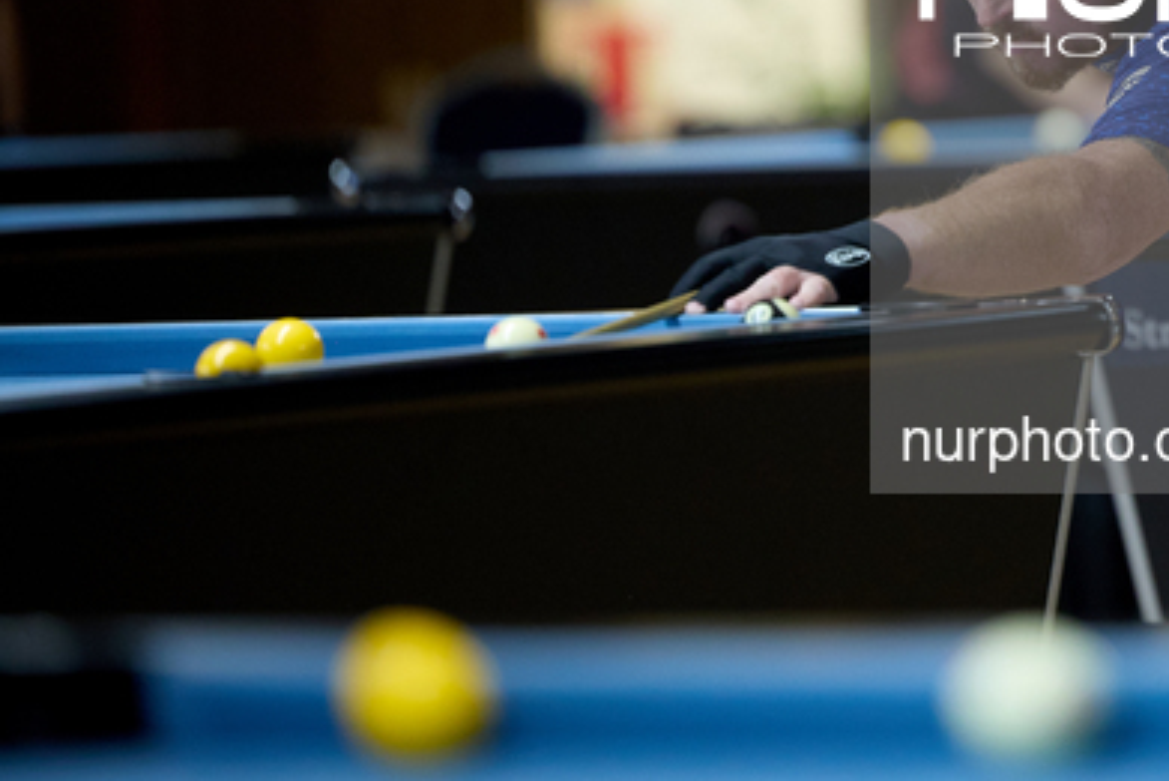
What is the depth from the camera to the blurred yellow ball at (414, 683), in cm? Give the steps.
Edge pixels: (333, 684), (493, 684)
Actual span parallel to the image plane ≈ 6.7 cm
Span in pixels = 493 − 333 = 160 px
Focal length ≈ 8980 px
Depth = focal length × actual span / span in pixels = 8980 × 6.7 / 160 = 376.0 cm
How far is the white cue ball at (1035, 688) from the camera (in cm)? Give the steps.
Edge pixels: (937, 690), (1111, 690)
Actual span parallel to the image plane ≈ 7.3 cm
Span in pixels = 1111 − 937 = 174 px
Depth = focal length × actual span / span in pixels = 8980 × 7.3 / 174 = 376.7 cm
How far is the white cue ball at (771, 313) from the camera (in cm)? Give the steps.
Edge pixels: (743, 319), (798, 311)
Actual span parallel to the image plane ≈ 2.6 cm
Span in pixels = √((798 − 743)² + (319 − 311)²) = 56 px
Depth = focal length × actual span / span in pixels = 8980 × 2.6 / 56 = 416.9 cm
